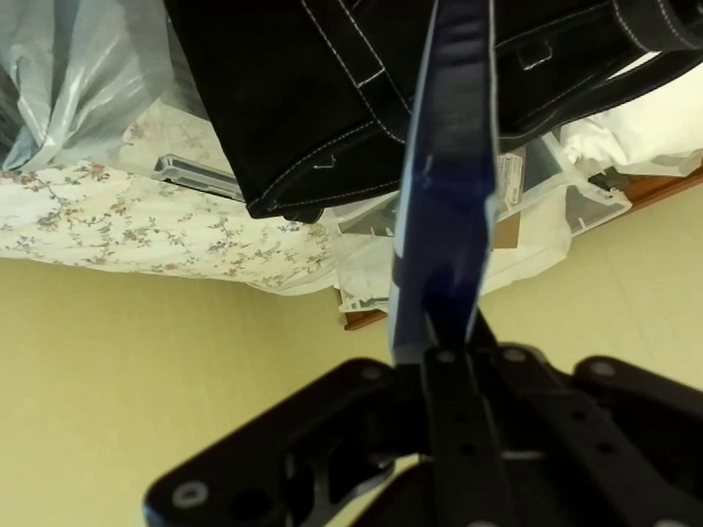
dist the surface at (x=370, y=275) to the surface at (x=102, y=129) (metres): 0.962
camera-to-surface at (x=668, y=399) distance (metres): 0.108
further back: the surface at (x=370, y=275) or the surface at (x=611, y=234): surface at (x=611, y=234)
